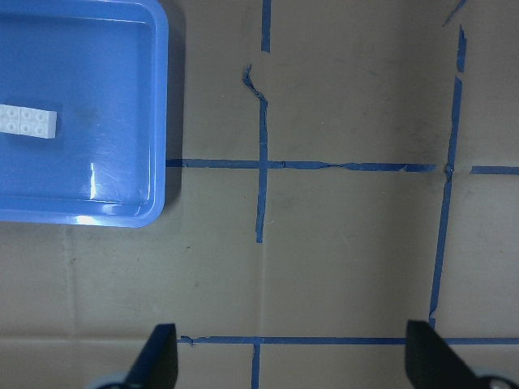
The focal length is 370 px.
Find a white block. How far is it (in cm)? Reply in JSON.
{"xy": [20, 121], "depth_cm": 43.4}
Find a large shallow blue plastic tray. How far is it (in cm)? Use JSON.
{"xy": [85, 60], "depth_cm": 44.2}
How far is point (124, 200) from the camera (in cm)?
47.2
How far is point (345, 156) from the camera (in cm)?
47.3
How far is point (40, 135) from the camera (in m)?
0.44
